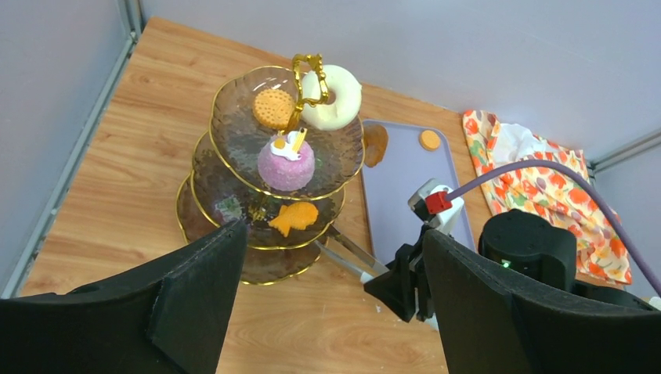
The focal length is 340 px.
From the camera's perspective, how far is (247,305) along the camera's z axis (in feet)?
1.595

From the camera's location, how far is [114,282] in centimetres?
8.1

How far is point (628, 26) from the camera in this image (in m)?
0.587

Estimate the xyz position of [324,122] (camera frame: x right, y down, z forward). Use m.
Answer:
(-0.006, -0.067, 0.353)

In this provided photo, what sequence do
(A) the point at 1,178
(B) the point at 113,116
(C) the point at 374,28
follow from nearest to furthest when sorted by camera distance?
1. (A) the point at 1,178
2. (B) the point at 113,116
3. (C) the point at 374,28

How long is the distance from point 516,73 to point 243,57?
0.560m

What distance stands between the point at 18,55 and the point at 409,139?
0.621 m

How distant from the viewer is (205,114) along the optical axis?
23.26 inches

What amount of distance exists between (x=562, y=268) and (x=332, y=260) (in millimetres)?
353

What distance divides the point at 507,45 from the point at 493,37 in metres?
0.036

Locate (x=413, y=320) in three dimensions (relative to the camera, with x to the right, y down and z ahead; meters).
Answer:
(0.140, 0.223, 0.559)

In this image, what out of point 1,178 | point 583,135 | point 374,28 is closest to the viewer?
point 1,178

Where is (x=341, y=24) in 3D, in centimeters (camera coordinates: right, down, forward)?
(2.0, -30.1, 62.7)

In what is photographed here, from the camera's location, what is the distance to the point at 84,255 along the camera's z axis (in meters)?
0.446

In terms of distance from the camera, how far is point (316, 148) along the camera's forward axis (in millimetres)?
357

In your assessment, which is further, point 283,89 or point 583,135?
point 583,135

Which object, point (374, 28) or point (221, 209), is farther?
point (374, 28)

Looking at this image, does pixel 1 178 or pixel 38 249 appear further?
pixel 38 249

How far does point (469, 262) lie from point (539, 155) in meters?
0.871

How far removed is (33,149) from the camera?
44.3 cm

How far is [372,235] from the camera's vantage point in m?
0.595

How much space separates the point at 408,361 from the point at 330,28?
59.6cm

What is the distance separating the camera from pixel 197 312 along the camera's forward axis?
9.9 centimetres
